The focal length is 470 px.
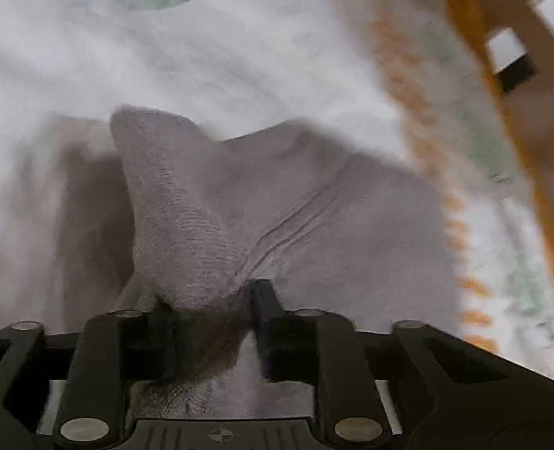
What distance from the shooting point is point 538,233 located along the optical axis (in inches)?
28.09

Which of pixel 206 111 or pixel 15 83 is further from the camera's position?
pixel 206 111

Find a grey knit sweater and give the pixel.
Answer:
(305, 207)

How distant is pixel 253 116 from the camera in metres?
0.306

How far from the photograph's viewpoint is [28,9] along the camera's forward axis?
20.4 centimetres

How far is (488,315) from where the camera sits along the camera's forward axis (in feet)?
1.450

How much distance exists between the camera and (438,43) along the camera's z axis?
32.86 inches

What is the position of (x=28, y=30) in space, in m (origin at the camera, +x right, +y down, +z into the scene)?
(-0.127, -0.100, 0.199)

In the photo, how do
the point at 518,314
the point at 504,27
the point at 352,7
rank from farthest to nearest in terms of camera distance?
1. the point at 504,27
2. the point at 352,7
3. the point at 518,314

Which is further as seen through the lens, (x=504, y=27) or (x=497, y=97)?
(x=504, y=27)

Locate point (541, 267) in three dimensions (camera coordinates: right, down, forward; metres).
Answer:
(0.430, 0.075, 0.660)

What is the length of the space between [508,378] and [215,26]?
12.75 inches

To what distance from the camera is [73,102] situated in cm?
20.1

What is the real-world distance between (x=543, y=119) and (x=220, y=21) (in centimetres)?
95.9

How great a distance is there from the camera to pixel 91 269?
0.577 ft

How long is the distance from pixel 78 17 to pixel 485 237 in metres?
0.499

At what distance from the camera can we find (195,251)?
14.5cm

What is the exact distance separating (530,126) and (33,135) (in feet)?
3.700
